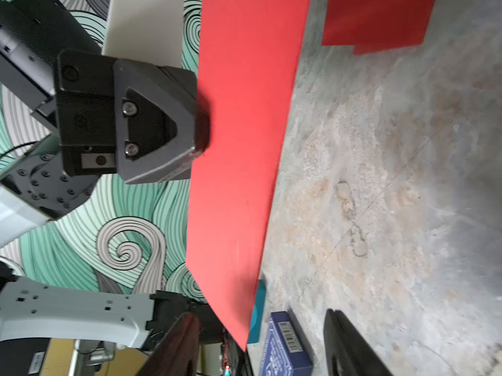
x, y, z in cm of the barcode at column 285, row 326 relative to the camera (x right, y down, z forward)?
(2.9, 12.8, 24.2)
